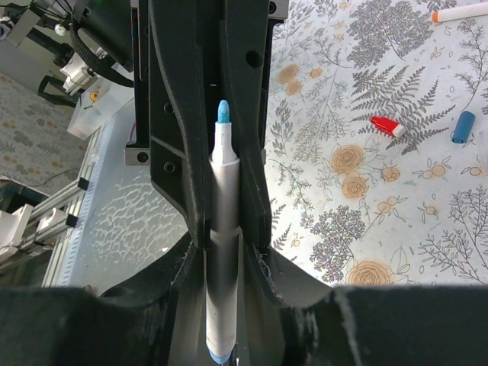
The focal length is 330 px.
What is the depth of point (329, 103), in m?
0.45
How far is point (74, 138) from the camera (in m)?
2.48
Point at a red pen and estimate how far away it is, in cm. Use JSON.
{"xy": [386, 125], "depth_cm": 36.7}
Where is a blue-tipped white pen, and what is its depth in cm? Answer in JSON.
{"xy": [220, 270], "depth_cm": 12.1}
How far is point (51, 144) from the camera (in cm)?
231.4
